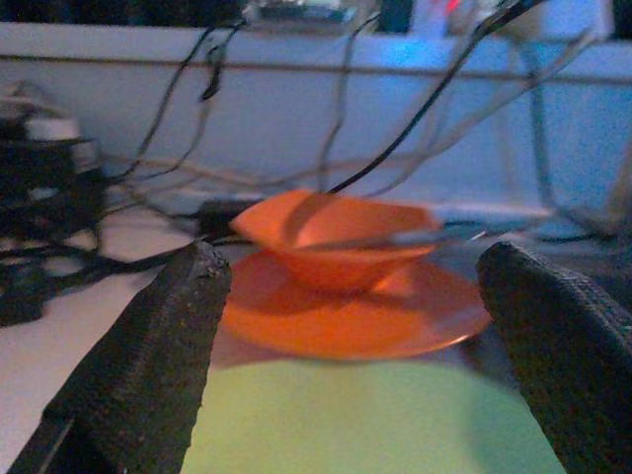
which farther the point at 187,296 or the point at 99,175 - the point at 99,175
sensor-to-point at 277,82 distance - 48.4 centimeters
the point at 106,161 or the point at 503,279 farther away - the point at 106,161
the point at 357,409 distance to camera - 23.6 centimeters
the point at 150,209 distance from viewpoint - 54.6 centimeters
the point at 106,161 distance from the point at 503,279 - 57.1 centimeters
